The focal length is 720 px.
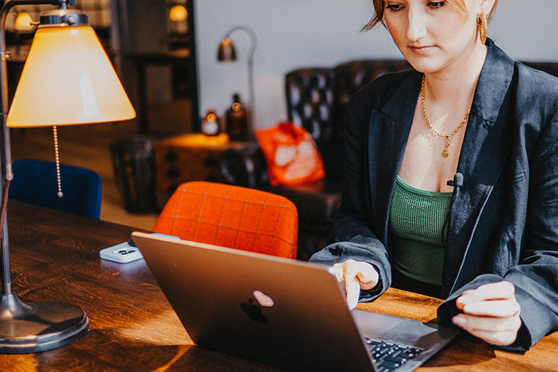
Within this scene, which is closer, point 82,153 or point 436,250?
point 436,250

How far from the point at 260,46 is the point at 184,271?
153 inches

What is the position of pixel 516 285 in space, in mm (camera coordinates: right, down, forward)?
(386, 160, 1167)

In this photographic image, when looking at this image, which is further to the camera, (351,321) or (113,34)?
(113,34)

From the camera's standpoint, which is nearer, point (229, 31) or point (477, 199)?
point (477, 199)

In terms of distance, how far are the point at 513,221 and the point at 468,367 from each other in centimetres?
40

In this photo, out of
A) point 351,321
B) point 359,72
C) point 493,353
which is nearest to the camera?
point 351,321

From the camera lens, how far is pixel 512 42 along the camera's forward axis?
3740 mm

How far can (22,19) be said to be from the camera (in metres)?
10.9

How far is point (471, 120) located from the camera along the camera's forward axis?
4.67ft

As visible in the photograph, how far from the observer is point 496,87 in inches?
56.1

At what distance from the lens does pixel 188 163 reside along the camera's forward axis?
439cm

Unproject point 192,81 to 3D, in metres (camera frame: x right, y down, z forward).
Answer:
(-0.63, -0.76, 5.19)

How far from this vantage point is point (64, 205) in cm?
218

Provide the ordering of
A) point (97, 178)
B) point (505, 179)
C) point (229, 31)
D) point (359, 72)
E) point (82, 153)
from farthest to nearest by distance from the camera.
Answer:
point (82, 153)
point (229, 31)
point (359, 72)
point (97, 178)
point (505, 179)

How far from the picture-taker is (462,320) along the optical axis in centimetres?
109

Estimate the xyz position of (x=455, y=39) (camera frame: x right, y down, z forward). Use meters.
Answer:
(0.33, -0.27, 1.32)

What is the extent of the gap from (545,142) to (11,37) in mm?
13616

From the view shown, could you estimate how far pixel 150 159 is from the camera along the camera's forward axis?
4.67m

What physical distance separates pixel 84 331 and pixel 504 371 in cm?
68

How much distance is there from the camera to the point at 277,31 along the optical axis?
15.2ft

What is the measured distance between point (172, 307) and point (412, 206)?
1.84 ft

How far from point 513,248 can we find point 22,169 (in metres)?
1.63
